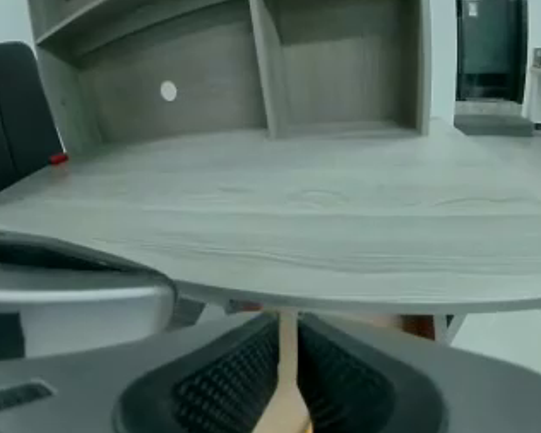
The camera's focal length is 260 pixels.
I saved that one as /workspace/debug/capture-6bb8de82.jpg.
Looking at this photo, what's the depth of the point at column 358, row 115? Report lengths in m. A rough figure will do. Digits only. 0.48
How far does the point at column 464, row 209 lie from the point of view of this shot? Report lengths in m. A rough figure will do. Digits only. 0.18
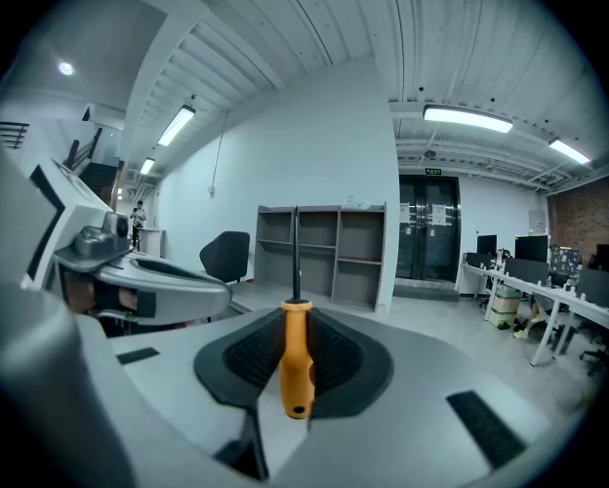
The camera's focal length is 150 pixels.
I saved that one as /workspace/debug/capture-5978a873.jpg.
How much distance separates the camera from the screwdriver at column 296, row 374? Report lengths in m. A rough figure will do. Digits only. 0.10
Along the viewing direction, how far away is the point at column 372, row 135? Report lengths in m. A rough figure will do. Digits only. 0.81
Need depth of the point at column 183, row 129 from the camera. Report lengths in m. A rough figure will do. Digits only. 1.73
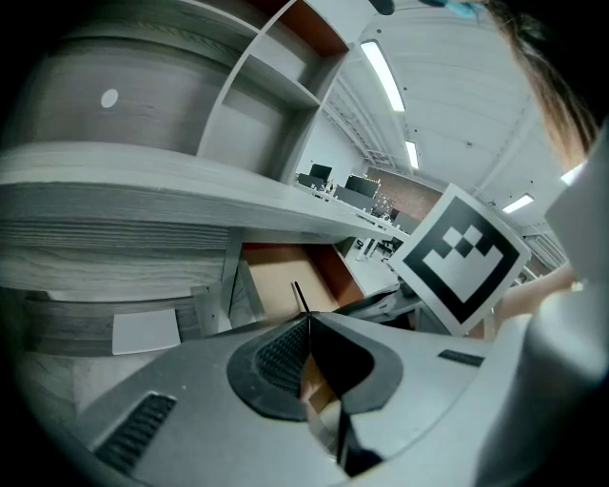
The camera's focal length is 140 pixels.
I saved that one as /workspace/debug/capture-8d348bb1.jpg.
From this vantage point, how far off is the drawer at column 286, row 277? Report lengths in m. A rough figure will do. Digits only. 0.22
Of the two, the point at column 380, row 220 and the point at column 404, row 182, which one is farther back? point at column 404, row 182
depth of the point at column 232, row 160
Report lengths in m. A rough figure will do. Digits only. 0.38
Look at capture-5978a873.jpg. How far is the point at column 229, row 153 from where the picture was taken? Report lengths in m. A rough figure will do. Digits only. 1.45
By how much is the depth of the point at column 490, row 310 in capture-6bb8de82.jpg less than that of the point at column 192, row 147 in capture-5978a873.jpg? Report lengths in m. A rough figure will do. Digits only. 1.86
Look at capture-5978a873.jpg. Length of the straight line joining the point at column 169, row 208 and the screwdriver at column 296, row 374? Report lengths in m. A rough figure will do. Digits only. 3.77
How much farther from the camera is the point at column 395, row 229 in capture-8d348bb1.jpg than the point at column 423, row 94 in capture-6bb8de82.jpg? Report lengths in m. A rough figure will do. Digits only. 1.55
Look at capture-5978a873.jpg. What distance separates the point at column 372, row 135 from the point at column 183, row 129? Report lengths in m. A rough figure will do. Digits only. 3.10
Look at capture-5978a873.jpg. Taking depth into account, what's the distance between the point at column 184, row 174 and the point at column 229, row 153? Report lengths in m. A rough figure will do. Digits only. 1.44
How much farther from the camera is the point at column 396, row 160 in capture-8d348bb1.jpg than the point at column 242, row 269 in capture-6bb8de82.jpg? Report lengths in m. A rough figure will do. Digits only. 3.58
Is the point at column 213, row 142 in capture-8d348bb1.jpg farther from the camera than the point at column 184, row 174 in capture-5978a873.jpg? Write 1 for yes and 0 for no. 0
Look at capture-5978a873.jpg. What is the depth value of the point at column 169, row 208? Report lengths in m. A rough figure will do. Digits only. 2.40
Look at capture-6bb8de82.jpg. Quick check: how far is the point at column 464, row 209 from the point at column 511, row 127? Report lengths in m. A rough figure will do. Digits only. 3.14
